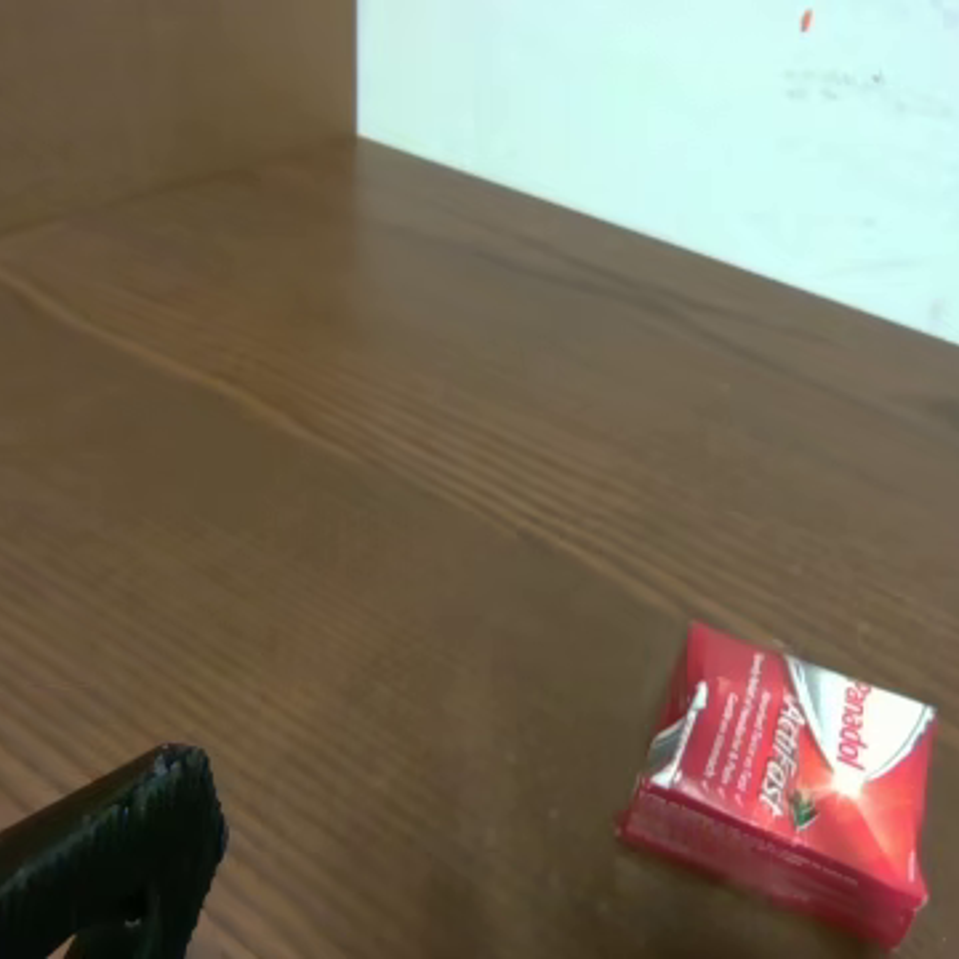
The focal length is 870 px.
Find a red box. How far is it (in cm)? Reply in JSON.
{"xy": [781, 784], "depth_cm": 24.8}
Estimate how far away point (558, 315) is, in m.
0.53
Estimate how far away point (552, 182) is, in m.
0.66
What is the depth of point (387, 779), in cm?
26.8
